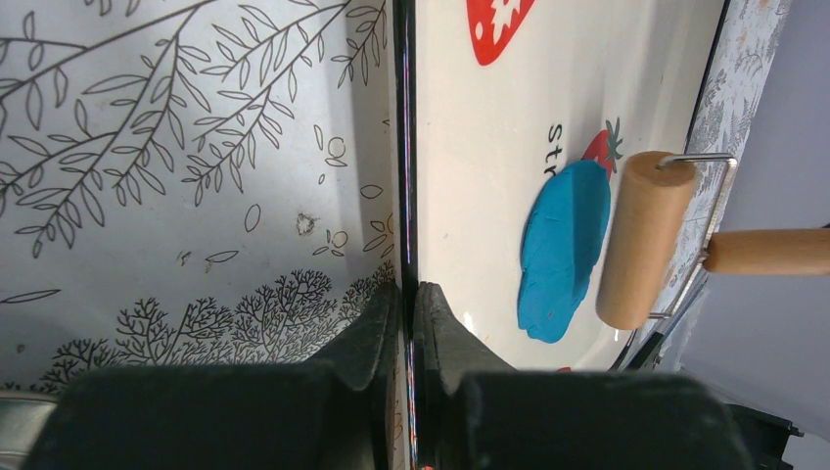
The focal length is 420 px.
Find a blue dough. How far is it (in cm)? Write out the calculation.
Position in the image: (569, 215)
Opposite edges: (536, 338), (584, 160)
Size in the image = sqrt((584 - 536)^2 + (338 - 160)^2) = 184 px
Real size ≈ 10.7 cm
Depth = focal length * real size / size in the image = 420 * 10.7 / 184 = 24.4 cm
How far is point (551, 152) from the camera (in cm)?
19.5
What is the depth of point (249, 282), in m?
0.114
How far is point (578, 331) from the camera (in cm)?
30.6
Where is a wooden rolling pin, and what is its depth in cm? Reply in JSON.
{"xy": [756, 252], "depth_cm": 20.5}
